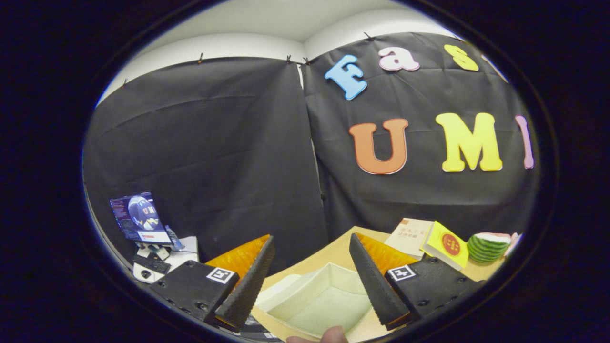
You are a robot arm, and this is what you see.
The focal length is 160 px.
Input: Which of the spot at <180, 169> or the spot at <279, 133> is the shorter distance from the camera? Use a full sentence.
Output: The spot at <180, 169> and the spot at <279, 133> differ in depth, and the closer of them is the spot at <180, 169>.
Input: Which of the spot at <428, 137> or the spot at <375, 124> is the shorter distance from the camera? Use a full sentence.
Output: The spot at <428, 137> and the spot at <375, 124> differ in depth, and the closer of them is the spot at <428, 137>.
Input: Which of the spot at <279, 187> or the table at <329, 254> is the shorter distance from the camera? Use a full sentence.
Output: The spot at <279, 187> and the table at <329, 254> differ in depth, and the closer of them is the table at <329, 254>.
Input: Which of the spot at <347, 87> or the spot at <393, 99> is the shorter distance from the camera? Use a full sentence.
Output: The spot at <347, 87> and the spot at <393, 99> differ in depth, and the closer of them is the spot at <393, 99>.
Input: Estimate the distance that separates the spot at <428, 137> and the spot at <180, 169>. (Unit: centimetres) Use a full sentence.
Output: distance from the spot at <428, 137> to the spot at <180, 169> is roughly 131.9 centimeters
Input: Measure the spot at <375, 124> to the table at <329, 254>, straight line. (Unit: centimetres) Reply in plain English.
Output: Straight-line distance, the spot at <375, 124> to the table at <329, 254>: 78.2 centimeters.
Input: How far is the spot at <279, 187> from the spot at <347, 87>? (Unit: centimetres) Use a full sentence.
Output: As the crow flies, the spot at <279, 187> to the spot at <347, 87> is 85.7 centimeters.
